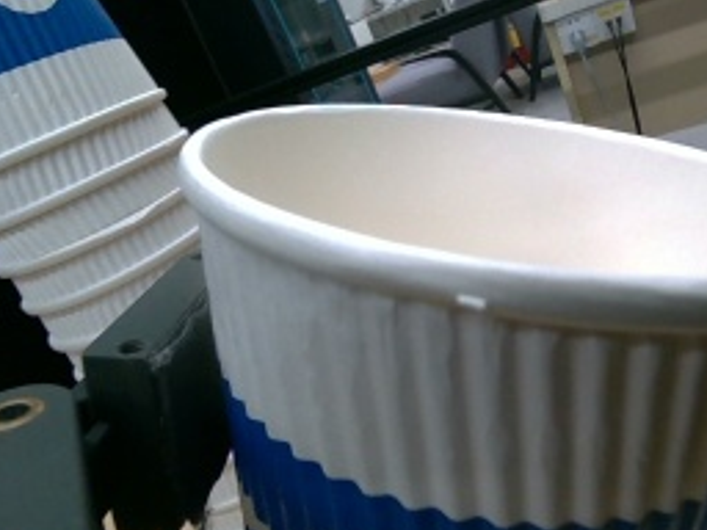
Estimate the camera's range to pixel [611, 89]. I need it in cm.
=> Pixel [611, 89] is at a depth of 136.5 cm.
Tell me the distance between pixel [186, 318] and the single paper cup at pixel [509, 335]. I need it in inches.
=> The Euclidean distance from pixel [186, 318] to the single paper cup at pixel [509, 335] measures 1.8 in.
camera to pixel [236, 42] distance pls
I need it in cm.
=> From where the picture was taken, pixel [236, 42] is about 139.8 cm away.
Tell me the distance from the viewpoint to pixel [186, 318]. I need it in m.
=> From the lens, pixel [186, 318] is about 0.078 m away.
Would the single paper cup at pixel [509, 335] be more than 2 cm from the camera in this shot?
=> Yes.
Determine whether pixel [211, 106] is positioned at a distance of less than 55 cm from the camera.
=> No.
